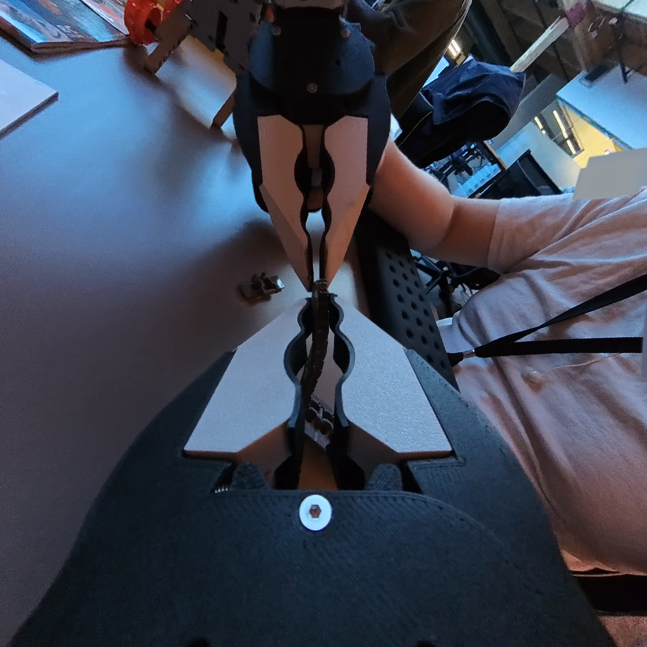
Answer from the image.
What depth does the camera see the dark linked strip at pixel (316, 344) at?

About 0.130 m from the camera.

What depth does the camera see the black perforated rail at pixel (402, 297) at?

About 0.290 m from the camera.

What depth does the camera see the grey table at pixel (105, 245) at?

About 0.147 m from the camera.

What depth does the camera see the point at (547, 192) at?

About 1.396 m from the camera.

What depth does the camera see the point at (78, 161) at?

About 0.161 m from the camera.

What depth does the camera see the point at (585, 65) at?

About 4.598 m from the camera.

Camera distance of the point at (261, 146)?

I'd say 0.152 m.

